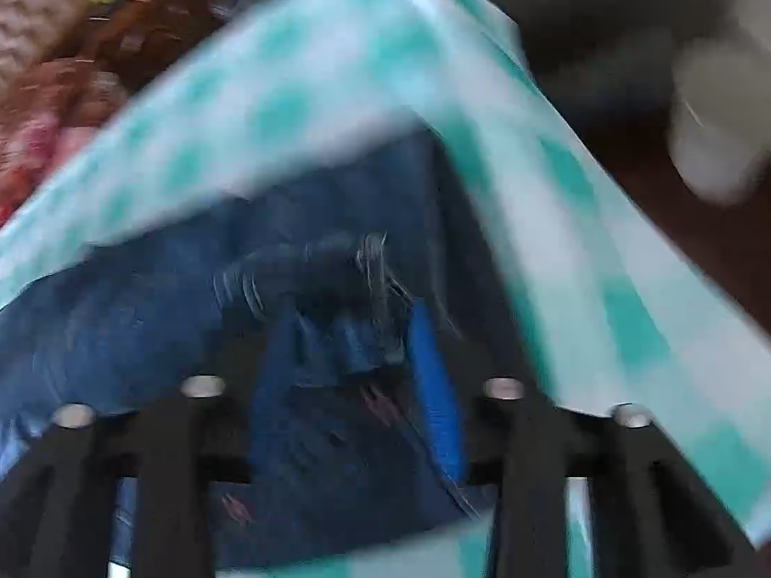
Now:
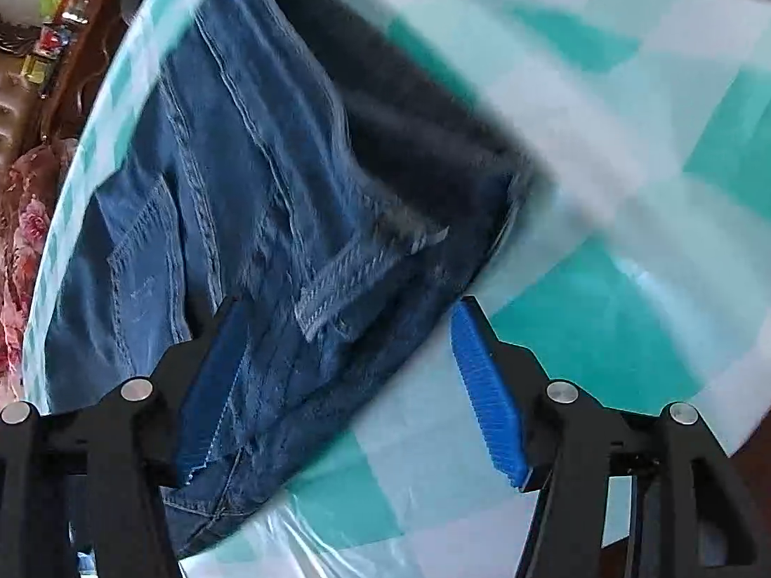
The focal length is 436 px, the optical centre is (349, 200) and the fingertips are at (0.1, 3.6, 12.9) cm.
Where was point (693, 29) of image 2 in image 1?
[718, 363]
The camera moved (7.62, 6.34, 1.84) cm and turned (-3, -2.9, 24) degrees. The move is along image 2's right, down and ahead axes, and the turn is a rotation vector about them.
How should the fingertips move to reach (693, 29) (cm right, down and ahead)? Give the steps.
Same point in image 1: (718, 363)
Lens distortion: too large to triangulate
Estimated depth ≈ 13.5 cm
Right of the camera ≈ 15.1 cm
Down from the camera ≈ -7.5 cm
From the fingertips = (right, down, depth) - fingertips = (15.1, -7.5, 13.5) - (0.1, 3.6, 12.9) = (15.0, -11.1, 0.6) cm
Between the fingers? no
